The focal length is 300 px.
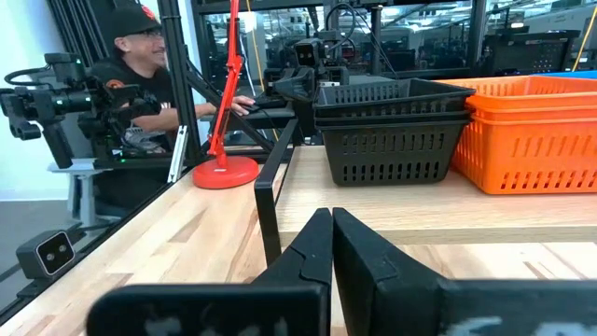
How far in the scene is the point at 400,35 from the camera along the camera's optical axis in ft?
11.507

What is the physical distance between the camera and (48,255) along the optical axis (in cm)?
37.9

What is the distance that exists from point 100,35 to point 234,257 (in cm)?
272.3

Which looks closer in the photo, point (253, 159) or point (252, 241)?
point (252, 241)

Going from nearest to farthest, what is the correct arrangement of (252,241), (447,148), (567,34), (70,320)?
(447,148) → (70,320) → (252,241) → (567,34)

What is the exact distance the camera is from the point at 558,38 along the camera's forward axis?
2168mm

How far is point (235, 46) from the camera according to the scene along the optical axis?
2.389 ft

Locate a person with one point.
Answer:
(140,84)

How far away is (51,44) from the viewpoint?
7.598 ft

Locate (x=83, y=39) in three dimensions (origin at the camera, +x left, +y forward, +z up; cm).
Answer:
(175.8, 236.7, 102.7)

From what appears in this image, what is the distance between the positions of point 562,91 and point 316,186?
23.5cm

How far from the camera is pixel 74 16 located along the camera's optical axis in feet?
7.572

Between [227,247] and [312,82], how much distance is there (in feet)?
1.038

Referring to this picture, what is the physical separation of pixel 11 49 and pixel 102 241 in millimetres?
2500

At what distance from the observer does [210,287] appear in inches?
1.38

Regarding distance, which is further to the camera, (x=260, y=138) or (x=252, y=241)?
(x=260, y=138)

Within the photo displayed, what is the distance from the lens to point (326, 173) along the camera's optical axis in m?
0.284

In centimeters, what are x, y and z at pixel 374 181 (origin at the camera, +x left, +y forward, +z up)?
(-5.5, 24.4, -0.9)
